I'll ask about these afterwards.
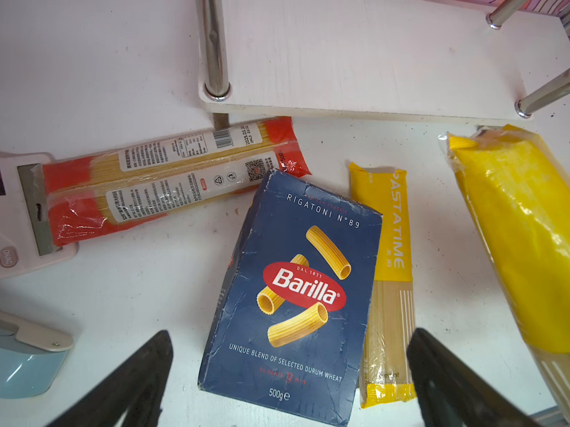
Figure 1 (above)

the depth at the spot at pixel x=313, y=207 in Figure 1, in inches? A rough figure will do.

About 10 inches.

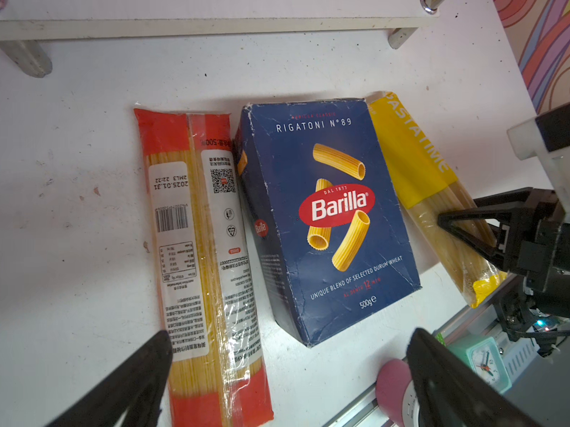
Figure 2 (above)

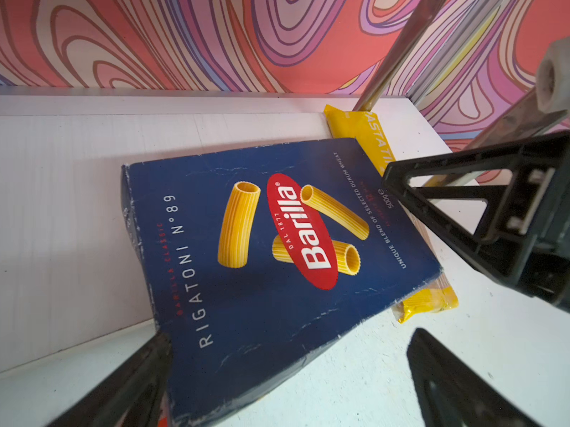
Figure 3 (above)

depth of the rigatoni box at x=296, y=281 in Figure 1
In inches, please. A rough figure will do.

About 9 inches.

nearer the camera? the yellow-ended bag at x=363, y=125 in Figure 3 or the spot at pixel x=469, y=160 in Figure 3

The spot at pixel x=469, y=160 in Figure 3.

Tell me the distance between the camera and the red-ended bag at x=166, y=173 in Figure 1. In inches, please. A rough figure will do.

About 11 inches.

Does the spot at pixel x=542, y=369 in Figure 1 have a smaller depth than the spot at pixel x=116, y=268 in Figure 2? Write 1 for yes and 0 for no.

1

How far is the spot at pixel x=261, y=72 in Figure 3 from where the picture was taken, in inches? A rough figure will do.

About 18 inches.

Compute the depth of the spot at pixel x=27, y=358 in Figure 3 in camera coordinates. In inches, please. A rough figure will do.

About 6 inches.

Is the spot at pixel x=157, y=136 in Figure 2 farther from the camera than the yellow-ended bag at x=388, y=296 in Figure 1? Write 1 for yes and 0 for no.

0

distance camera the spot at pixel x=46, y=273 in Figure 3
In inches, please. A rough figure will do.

About 7 inches.

